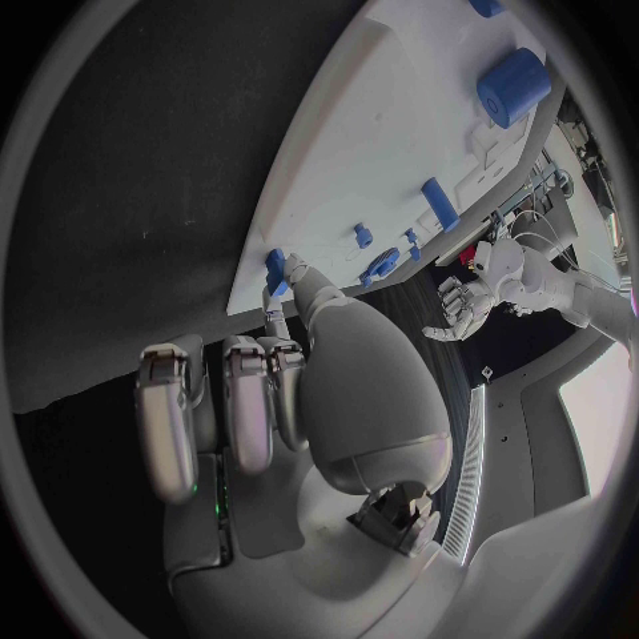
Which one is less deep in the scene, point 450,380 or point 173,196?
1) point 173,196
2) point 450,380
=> 1
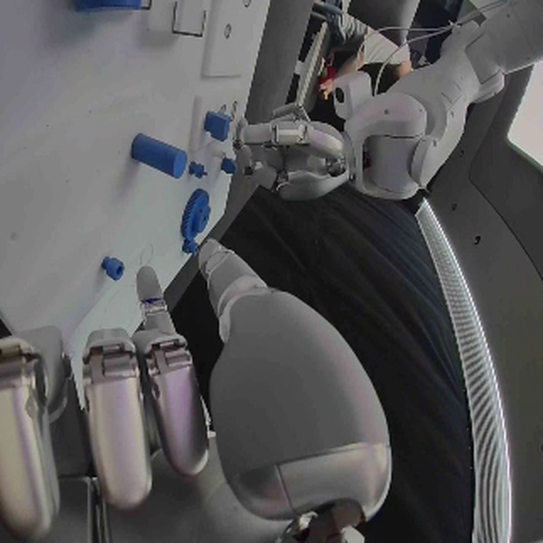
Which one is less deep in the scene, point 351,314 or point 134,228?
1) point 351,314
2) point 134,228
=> 2
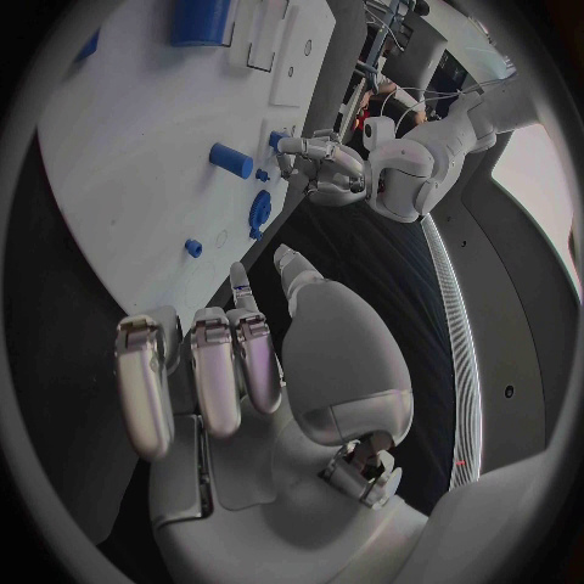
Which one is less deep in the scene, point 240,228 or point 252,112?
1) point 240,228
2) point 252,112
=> 2
